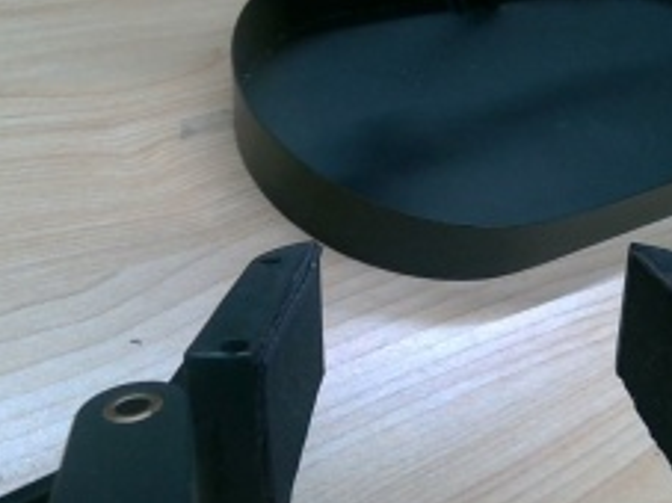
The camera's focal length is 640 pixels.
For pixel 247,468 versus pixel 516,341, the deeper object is pixel 516,341.
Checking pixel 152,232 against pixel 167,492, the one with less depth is pixel 167,492.
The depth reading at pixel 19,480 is 17 centimeters.
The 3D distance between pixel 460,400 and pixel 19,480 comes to 12 centimeters.
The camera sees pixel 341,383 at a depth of 19 centimeters.
